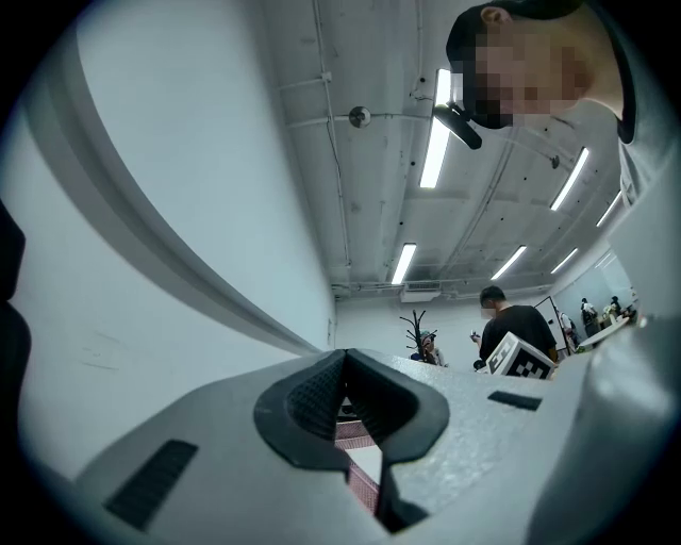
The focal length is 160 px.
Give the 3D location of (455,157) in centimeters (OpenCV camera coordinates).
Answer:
(162.3, -164.0, 170.9)

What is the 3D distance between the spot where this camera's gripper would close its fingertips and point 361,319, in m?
4.331

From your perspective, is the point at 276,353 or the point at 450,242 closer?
the point at 276,353

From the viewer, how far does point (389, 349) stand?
3.790 meters

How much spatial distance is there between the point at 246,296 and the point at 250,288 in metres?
0.061

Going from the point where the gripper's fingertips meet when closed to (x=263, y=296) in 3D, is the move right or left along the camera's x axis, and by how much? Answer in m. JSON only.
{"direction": "left", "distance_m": 0.547}

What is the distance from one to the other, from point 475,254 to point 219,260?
199.67 inches

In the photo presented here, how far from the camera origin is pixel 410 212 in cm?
256.0

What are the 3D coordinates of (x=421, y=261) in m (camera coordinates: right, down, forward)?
(1.931, -0.256, 3.640)

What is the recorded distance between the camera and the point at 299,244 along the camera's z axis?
1.801m

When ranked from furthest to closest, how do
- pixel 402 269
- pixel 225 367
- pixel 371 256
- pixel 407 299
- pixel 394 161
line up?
pixel 407 299 → pixel 371 256 → pixel 402 269 → pixel 394 161 → pixel 225 367

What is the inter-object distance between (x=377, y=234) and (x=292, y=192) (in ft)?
5.883

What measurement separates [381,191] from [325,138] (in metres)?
1.089

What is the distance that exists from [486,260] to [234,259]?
555.9 cm

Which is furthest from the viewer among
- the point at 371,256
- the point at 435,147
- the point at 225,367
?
the point at 371,256

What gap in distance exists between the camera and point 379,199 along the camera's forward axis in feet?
7.587

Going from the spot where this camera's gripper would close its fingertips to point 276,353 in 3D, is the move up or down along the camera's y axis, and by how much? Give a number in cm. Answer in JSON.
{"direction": "down", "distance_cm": 72.6}

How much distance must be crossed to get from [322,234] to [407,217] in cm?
150.8

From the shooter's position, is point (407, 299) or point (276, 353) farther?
point (407, 299)

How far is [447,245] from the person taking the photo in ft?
10.415

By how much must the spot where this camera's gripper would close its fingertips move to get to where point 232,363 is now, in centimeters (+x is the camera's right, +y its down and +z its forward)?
(-68.6, 51.6, 69.3)

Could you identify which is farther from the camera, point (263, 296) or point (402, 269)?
point (402, 269)

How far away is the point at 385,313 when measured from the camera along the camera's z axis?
4264 millimetres

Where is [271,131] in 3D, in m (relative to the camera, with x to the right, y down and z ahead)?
(-0.586, -1.179, 1.026)

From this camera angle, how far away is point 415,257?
352.7 cm

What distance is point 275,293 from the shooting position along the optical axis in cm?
120.2

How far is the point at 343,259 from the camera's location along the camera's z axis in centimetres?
318.9
